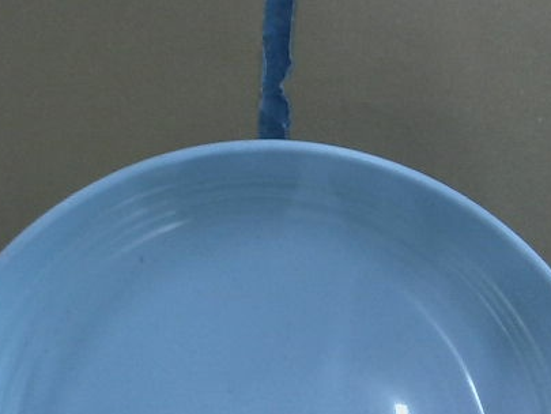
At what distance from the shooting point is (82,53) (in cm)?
19.5

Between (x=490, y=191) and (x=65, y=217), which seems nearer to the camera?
(x=65, y=217)

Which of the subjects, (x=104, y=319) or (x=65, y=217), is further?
(x=104, y=319)

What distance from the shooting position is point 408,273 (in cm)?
19.7

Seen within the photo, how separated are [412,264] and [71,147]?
11.2 cm

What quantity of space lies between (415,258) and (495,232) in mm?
26

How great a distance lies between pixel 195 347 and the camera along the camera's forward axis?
0.649 ft

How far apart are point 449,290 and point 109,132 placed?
115 millimetres

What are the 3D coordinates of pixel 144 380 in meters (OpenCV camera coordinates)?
(-0.041, 0.054, 0.197)

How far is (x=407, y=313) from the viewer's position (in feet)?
0.66

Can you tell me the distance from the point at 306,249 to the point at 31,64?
0.10 m

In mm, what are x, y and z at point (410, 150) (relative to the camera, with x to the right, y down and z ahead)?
(42, -18, 201)

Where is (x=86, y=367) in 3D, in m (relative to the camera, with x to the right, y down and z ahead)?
(-0.059, 0.050, 0.195)

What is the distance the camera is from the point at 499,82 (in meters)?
0.20

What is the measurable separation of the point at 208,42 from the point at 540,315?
4.95 inches

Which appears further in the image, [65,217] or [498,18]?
[498,18]

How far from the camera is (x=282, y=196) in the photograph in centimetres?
18.7

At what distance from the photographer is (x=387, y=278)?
19.8 centimetres

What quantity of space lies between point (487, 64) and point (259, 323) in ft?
0.35

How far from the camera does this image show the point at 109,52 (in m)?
0.20

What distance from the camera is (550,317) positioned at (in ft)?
0.60
